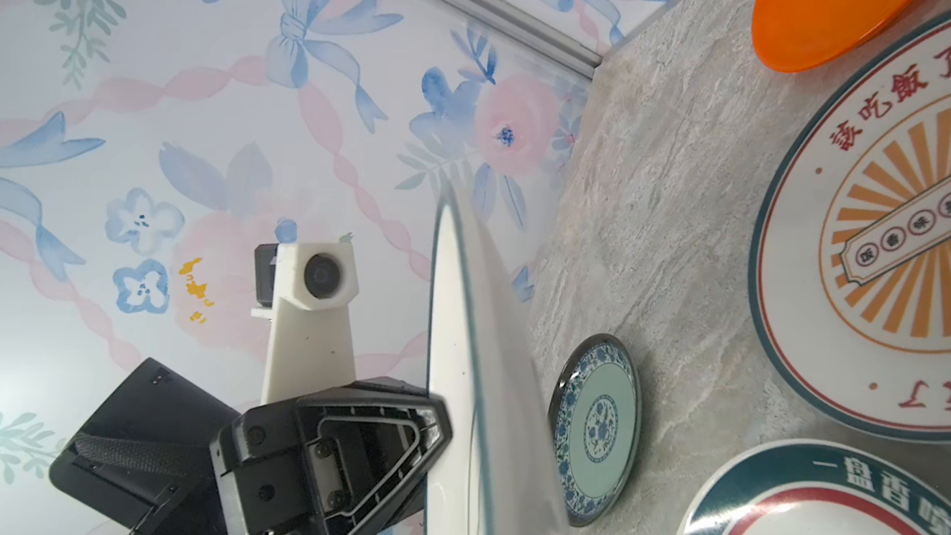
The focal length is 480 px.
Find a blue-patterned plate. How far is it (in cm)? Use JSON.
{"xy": [594, 408], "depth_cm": 44.1}
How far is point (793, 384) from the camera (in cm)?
24.8
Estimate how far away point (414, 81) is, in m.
0.688
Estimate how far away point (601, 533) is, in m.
0.391
